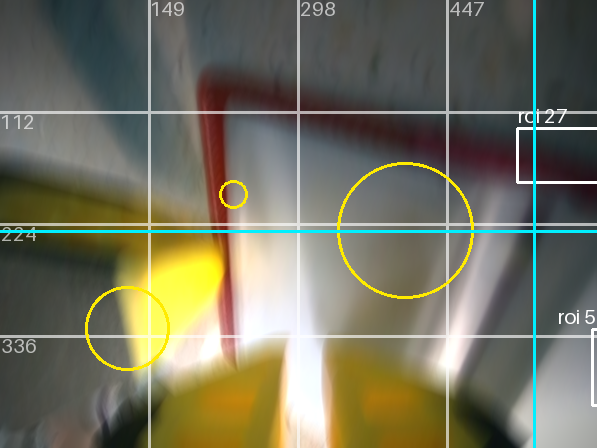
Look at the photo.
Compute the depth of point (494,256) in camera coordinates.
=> 6.2 cm
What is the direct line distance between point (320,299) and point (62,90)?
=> 14.7 cm
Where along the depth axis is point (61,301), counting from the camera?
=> 8.1 cm
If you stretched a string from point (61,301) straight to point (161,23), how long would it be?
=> 7.6 cm
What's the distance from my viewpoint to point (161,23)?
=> 9.9 cm
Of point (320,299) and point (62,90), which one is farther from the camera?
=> Point (62,90)
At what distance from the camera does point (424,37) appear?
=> 6.1 cm
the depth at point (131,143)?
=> 13.7 cm
